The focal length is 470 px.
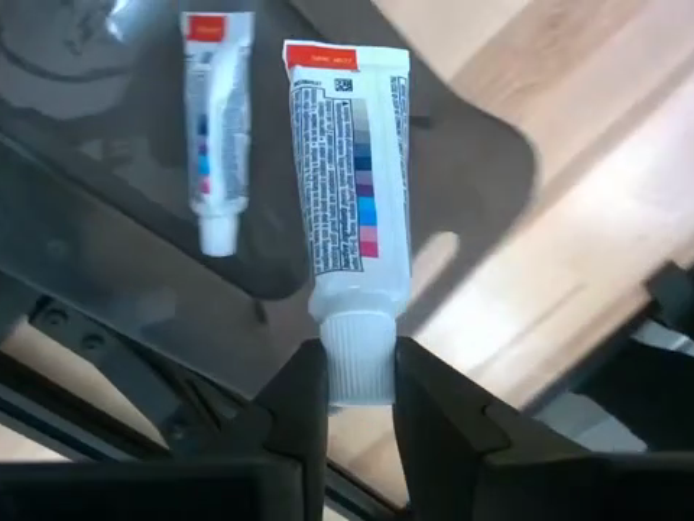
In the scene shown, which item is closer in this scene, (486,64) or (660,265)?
(486,64)

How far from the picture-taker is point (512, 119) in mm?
270

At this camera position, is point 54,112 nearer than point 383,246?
No

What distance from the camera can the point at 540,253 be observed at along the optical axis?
1.051 feet

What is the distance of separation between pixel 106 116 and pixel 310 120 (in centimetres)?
11.9

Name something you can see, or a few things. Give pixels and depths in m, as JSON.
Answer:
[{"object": "tube", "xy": [346, 159], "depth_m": 0.127}]

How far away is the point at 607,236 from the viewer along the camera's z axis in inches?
13.21

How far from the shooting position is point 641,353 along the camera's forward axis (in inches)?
15.44

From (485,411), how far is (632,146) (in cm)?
30.5

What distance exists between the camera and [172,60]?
199mm

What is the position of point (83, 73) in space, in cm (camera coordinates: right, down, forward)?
(-11.1, -7.9, 18.9)

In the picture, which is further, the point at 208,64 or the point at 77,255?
the point at 77,255

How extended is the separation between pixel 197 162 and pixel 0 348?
5.46 inches

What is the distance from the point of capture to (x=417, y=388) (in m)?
0.08

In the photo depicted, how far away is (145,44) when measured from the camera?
0.19 metres

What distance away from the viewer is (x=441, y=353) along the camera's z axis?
0.33m

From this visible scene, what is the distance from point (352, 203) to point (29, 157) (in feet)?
0.51

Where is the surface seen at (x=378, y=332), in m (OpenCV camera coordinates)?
(0.007, 0.017, 0.111)
